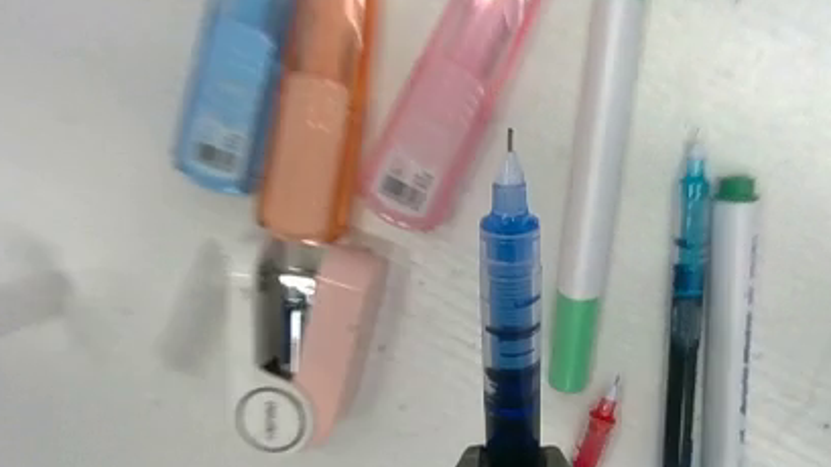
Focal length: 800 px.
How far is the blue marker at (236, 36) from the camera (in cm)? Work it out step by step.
Actual span ≈ 2.3 cm
Edges: (202, 28), (279, 46)
Apparent span = √((279 − 202)² + (46 − 28)²) = 79 px
Distance = focal length × actual span / apparent span = 800 × 2.3 / 79 = 23.3 cm
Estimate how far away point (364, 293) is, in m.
0.231
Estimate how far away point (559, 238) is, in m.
0.244
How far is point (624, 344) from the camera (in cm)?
25.2
